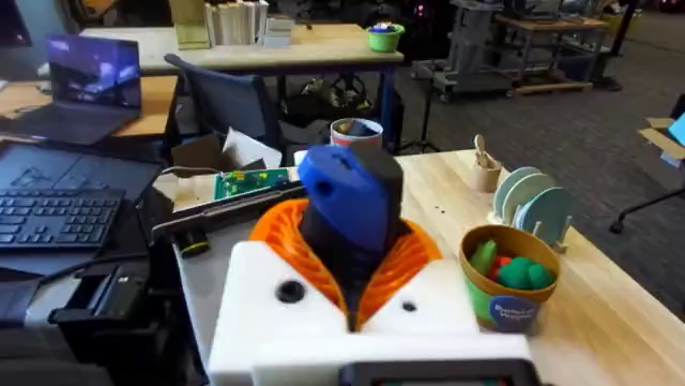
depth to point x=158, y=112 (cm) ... 142
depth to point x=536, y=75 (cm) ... 452
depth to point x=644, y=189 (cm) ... 265
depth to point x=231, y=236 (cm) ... 29
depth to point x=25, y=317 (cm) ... 32
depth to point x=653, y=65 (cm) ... 541
